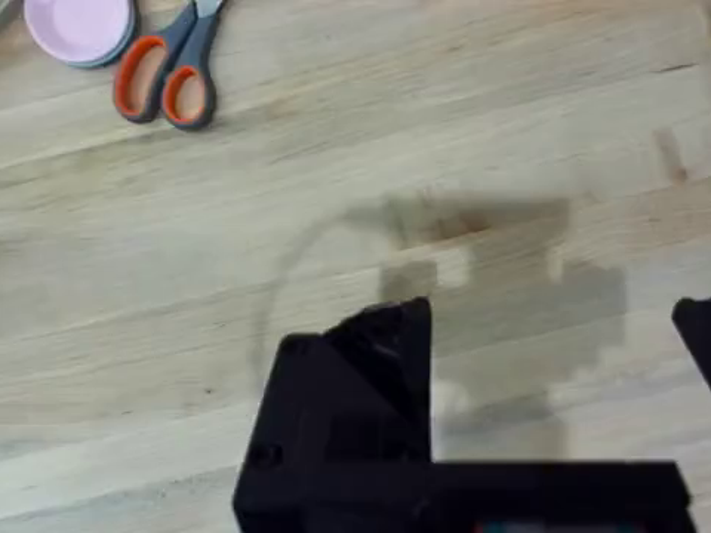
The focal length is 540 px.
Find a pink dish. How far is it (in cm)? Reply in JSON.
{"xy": [76, 24], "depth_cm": 42.2}
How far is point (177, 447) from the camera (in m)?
0.438
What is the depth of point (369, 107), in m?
0.432
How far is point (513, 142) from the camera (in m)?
0.432
